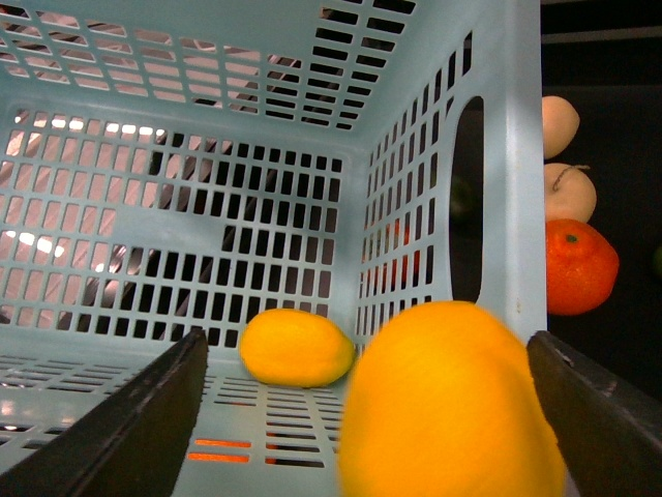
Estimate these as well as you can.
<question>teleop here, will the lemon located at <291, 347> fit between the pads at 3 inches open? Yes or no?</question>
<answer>Yes.</answer>
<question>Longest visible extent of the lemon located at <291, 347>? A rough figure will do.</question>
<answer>About 3 inches.</answer>
